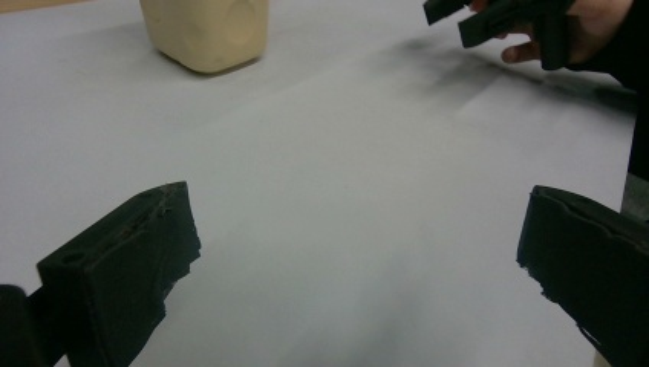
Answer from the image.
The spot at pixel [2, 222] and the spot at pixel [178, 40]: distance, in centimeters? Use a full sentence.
The distance of the spot at pixel [2, 222] from the spot at pixel [178, 40] is about 16.8 cm.
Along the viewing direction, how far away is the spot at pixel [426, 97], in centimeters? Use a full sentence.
Measured from the camera, the spot at pixel [426, 97] is 30.8 cm away.
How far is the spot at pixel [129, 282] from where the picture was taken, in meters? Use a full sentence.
From where the picture was taken, the spot at pixel [129, 282] is about 0.063 m away.
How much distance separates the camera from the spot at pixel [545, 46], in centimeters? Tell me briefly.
The spot at pixel [545, 46] sits 32.7 cm from the camera.
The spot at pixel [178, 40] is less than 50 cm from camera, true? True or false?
True.
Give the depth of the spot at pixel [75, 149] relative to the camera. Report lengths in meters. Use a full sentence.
From the viewpoint of this photo, the spot at pixel [75, 149] is 0.201 m away.
